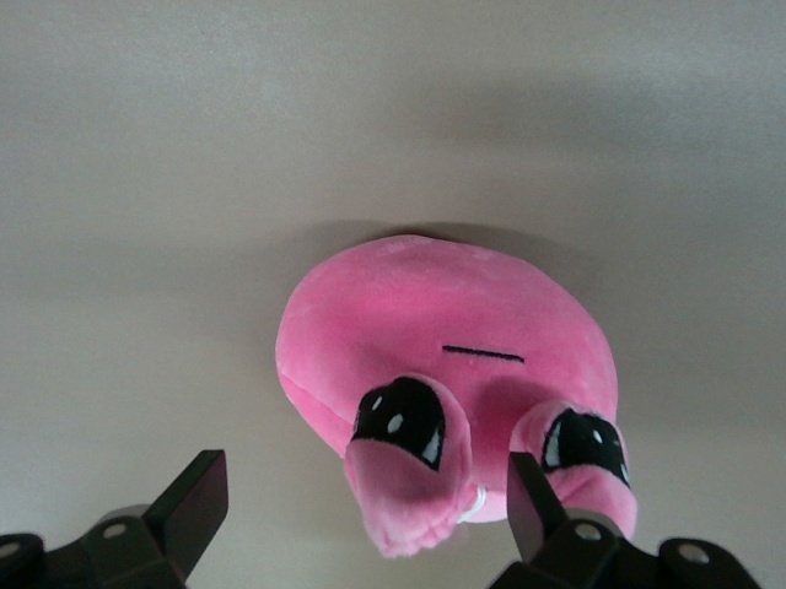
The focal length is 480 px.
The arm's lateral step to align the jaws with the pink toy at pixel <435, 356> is 3 centimetres to the right.
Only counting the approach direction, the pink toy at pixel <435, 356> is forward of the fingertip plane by 4 centimetres.
